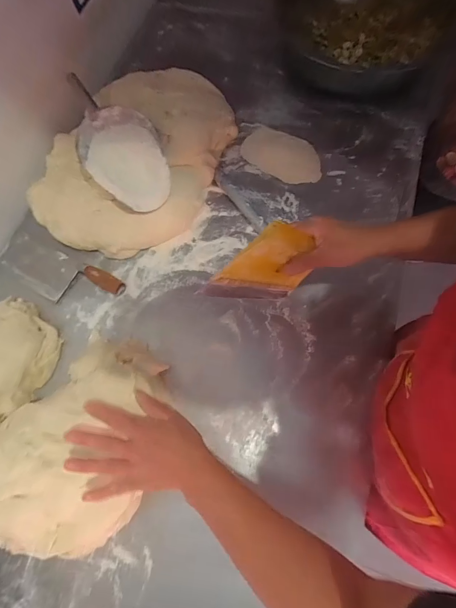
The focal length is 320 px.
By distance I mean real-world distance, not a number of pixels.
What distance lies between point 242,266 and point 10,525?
44.6cm

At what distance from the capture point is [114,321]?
605 mm

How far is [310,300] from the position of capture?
0.599 m

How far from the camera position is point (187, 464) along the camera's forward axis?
1.258ft

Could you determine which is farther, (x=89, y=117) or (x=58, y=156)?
(x=58, y=156)

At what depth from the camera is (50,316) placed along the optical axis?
0.617 metres

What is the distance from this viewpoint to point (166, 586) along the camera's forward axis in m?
0.487

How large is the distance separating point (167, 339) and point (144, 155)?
13.60 inches

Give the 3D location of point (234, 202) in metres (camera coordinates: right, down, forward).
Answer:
(0.014, -0.215, 0.663)

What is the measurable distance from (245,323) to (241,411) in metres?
0.150

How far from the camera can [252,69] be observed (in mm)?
784

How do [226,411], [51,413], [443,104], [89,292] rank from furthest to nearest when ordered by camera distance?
1. [443,104]
2. [89,292]
3. [226,411]
4. [51,413]

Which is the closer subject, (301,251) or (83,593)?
(301,251)

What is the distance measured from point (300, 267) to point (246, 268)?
0.081 m

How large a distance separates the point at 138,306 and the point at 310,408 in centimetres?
35.6

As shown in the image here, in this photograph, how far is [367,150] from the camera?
2.257 feet

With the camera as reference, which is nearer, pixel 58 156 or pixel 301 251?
pixel 301 251

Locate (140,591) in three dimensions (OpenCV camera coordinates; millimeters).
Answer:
(-126, 409, 485)

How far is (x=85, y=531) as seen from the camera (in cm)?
43.4

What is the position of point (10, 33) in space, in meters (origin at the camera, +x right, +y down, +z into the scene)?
(-0.470, -0.586, 0.657)

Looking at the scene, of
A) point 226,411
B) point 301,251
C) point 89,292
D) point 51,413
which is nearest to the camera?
point 301,251

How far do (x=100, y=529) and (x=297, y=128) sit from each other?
813 mm

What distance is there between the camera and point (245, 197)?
0.653 m
